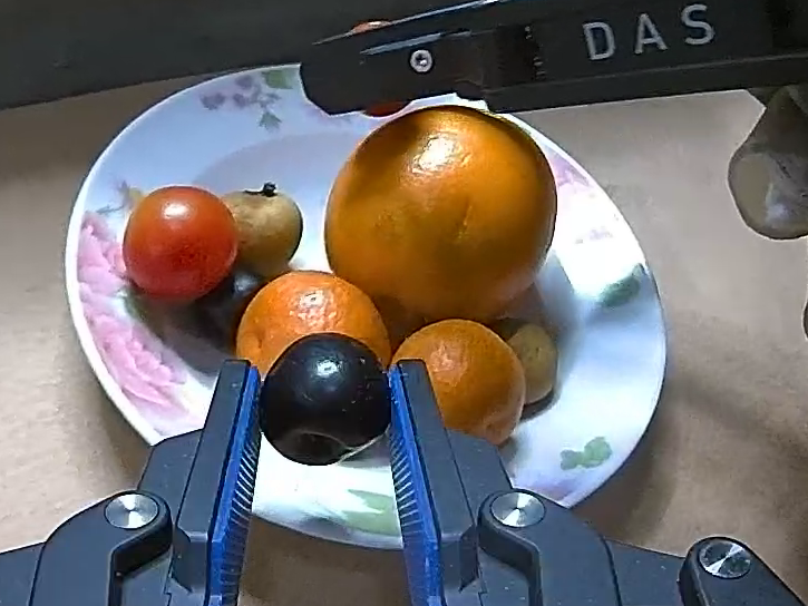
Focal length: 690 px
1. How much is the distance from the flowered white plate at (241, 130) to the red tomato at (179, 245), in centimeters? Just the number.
7.7
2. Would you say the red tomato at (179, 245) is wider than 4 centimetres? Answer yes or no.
No.
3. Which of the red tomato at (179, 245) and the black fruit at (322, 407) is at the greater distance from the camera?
red tomato
